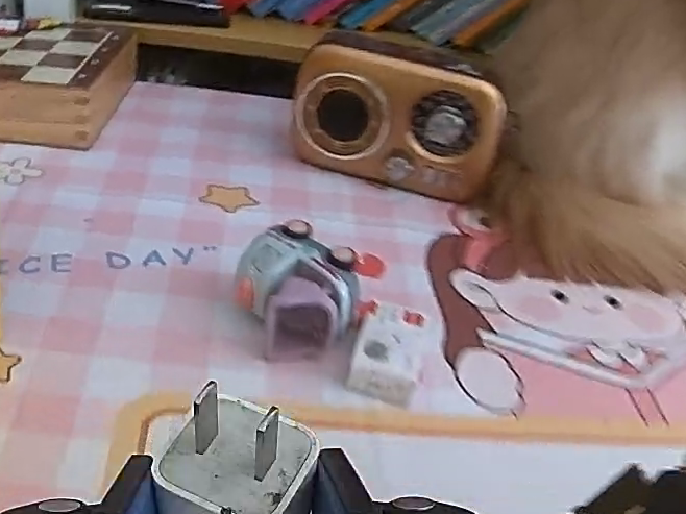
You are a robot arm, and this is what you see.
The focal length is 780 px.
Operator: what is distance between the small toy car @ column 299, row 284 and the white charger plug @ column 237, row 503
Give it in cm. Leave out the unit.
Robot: 23
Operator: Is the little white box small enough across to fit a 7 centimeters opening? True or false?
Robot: true
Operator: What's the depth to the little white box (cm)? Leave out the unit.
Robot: 35
